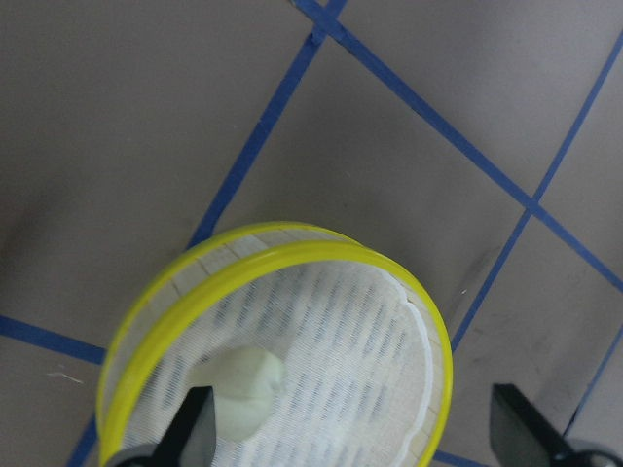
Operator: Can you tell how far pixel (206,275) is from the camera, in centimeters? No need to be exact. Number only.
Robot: 23
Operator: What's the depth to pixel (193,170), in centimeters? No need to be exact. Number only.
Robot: 26
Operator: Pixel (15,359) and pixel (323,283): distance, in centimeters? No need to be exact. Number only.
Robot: 18
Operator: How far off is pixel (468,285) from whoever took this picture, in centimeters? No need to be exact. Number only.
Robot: 38
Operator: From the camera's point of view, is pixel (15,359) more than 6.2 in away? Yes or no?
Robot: Yes
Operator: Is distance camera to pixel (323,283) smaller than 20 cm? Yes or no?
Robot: No
